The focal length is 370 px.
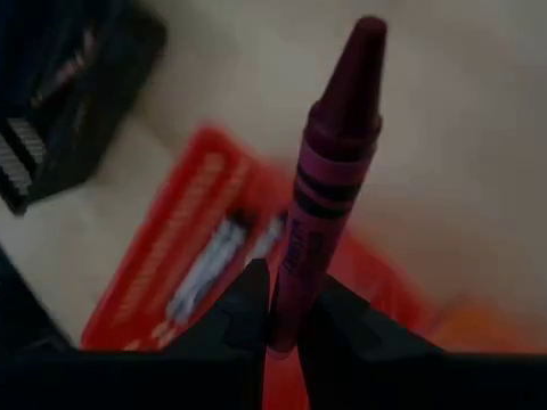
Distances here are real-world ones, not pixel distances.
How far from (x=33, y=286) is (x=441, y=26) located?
13.59 inches

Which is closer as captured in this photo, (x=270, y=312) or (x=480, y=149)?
(x=270, y=312)

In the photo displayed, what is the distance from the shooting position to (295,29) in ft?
0.603

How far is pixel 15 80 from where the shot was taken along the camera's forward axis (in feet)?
0.835

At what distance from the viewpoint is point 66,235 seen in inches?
10.94

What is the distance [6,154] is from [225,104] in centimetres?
16.4

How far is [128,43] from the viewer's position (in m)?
0.190

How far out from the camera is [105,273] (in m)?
0.263

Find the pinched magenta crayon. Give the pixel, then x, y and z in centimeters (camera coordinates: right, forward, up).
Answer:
[329,180], at (0.8, 5.4, 0.3)

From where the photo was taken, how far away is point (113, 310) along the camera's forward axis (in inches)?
7.63

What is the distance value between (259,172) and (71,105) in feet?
0.346

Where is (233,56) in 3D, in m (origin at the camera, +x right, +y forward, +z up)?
(-0.022, 0.200, 0.081)

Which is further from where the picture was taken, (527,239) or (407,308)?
(407,308)

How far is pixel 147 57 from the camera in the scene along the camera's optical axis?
211 mm

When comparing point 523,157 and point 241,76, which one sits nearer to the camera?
point 523,157

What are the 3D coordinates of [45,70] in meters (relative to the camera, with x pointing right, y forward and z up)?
(-0.170, 0.262, 0.100)

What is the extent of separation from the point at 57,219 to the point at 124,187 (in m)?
0.081

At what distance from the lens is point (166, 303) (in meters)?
0.227
